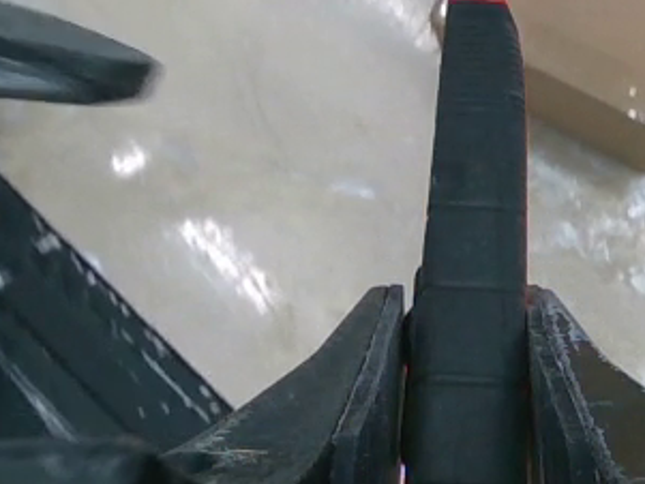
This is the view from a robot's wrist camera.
Operator: Where along the depth axis is the surface at x=245, y=369, counting from the camera?
Robot: 43.0 cm.
Operator: Find the distance between the surface at x=406, y=240 and the camera.
Robot: 41.6 cm.
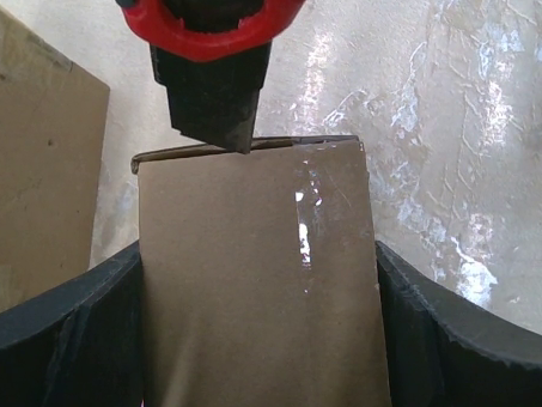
Operator: Where along the depth axis is the surface at x=5, y=41, counting from the camera?
Robot: 16.5 cm.
Operator: Find the distance between the surface at x=408, y=2 and the camera.
Robot: 21.9 cm.
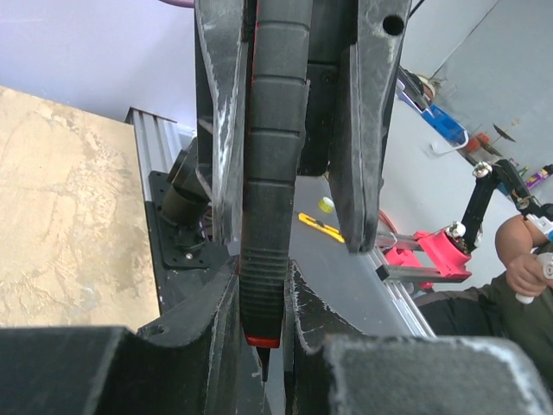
Operator: Where along the depth axis is the surface at x=458, y=236, counting from the camera?
Robot: 94.8 cm.
Operator: Find the distance between the surface at x=70, y=265 and the camera.
Robot: 39.1 cm.
